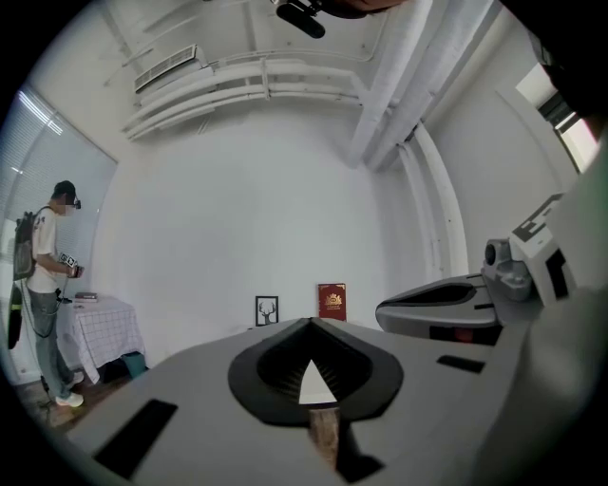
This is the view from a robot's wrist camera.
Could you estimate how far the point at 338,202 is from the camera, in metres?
Close to 1.062 metres.
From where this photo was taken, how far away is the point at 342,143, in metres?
About 1.182 metres.
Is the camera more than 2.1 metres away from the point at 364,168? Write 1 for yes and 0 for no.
0
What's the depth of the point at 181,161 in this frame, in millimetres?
The camera is 1116 millimetres from the point at 181,161.
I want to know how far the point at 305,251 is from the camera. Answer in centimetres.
98.5 centimetres, roughly.
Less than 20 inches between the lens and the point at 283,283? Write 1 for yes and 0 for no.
0
